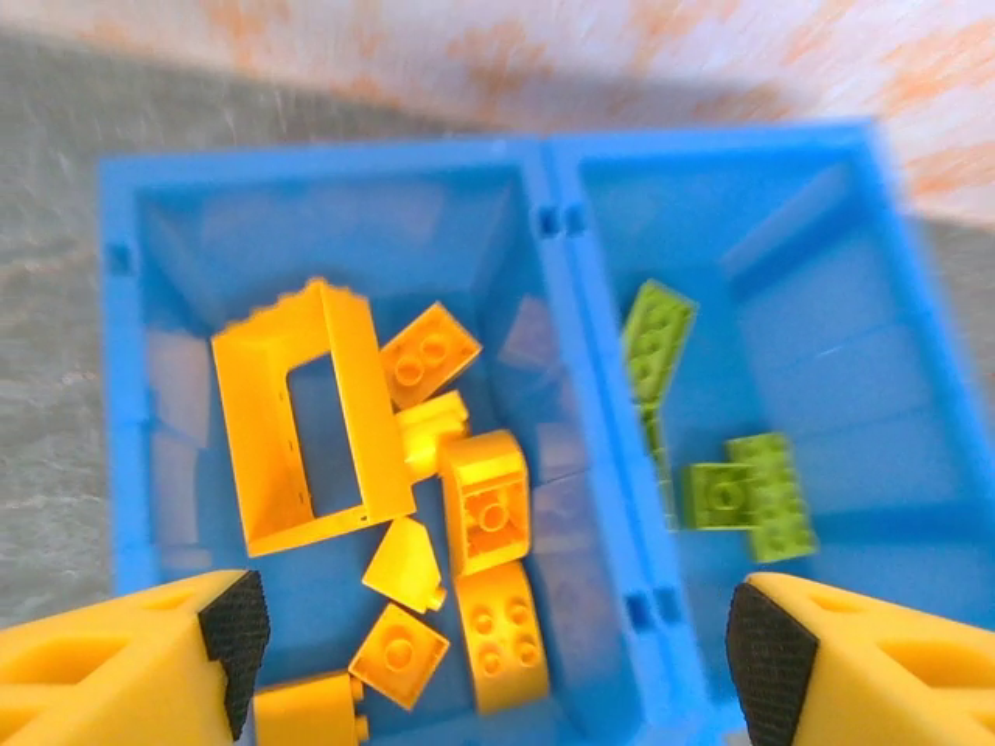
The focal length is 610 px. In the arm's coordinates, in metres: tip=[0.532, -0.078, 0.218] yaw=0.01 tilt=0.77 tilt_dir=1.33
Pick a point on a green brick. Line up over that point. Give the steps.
Green brick: pixel (717, 488)
Where the gripper would land: (407, 573)
Offset right in the image ≈ 0.152 m
Offset up in the image ≈ 0.036 m
Image right, in the arm's axes = (cos(yaw), sin(yaw)) = (cos(0.01), sin(0.01)) = (1.000, 0.010)
Image up, in the arm's axes = (-sin(yaw), cos(yaw)) = (-0.010, 1.000)
Move = offset right * image right + offset up * image up = 0.152 * (1.000, 0.010) + 0.036 * (-0.010, 1.000) = (0.152, 0.038) m
Target = tip + move = (0.532, -0.078) + (0.152, 0.038) = (0.684, -0.040) m
Length of the move = sqrt(0.152^2 + 0.038^2) = 0.157 m
Already lined up (within 0.02 m)? 0.157 >= 0.02, so no
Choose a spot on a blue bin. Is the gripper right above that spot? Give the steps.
Blue bin: pixel (820, 342)
Where the gripper would land: (407, 573)
Offset right in the image ≈ 0.195 m
Offset up in the image ≈ 0.104 m
Image right, in the arm's axes = (cos(yaw), sin(yaw)) = (cos(0.01), sin(0.01)) = (1.000, 0.010)
Image up, in the arm's axes = (-sin(yaw), cos(yaw)) = (-0.010, 1.000)
Move = offset right * image right + offset up * image up = 0.195 * (1.000, 0.010) + 0.104 * (-0.010, 1.000) = (0.194, 0.106) m
Target = tip + move = (0.532, -0.078) + (0.194, 0.106) = (0.726, 0.028) m
Length of the move = sqrt(0.194^2 + 0.106^2) = 0.221 m
Lined up (within 0.02 m)? 0.221 >= 0.02, so no
